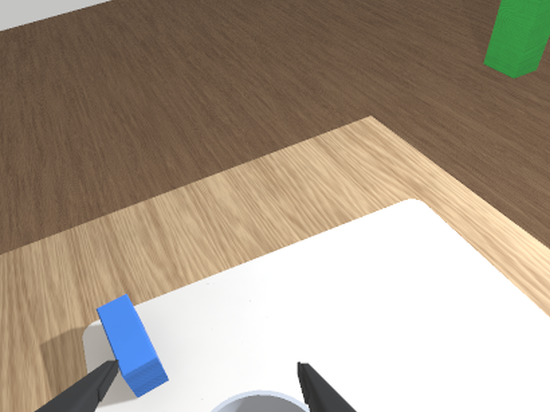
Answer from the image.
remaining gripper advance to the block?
0.209 m
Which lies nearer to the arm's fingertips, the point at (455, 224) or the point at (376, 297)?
the point at (376, 297)
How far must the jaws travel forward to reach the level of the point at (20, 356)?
0.266 m
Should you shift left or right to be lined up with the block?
left
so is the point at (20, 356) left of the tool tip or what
yep
